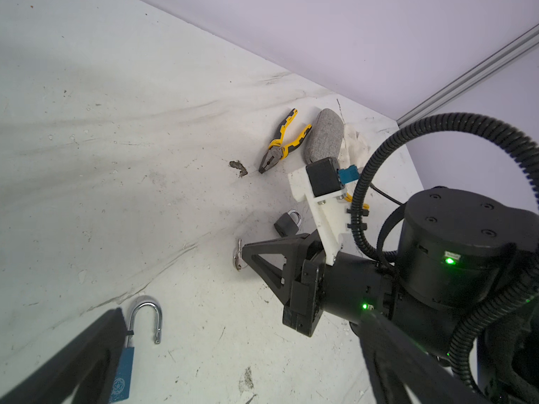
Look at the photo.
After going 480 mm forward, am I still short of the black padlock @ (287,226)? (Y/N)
N.
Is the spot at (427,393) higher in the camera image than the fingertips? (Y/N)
N.
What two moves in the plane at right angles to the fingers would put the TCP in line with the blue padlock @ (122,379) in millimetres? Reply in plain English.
You point straight at the blue padlock @ (122,379) after moving 100 mm to the left and 133 mm down.
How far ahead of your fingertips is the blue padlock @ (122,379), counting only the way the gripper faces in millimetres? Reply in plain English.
In the pointing direction, the distance still to close between the jaws and the blue padlock @ (122,379) is 50 mm.
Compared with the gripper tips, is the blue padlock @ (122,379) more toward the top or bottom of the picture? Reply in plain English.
The blue padlock @ (122,379) is nearer the bottom of the picture than the gripper tips.
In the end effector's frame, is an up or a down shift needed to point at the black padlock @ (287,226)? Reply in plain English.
For pointing at the black padlock @ (287,226), the required vertical shift in the end effector's frame is down.
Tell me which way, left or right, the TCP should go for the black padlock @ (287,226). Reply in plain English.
Relative to the end effector, the black padlock @ (287,226) falls on the right.
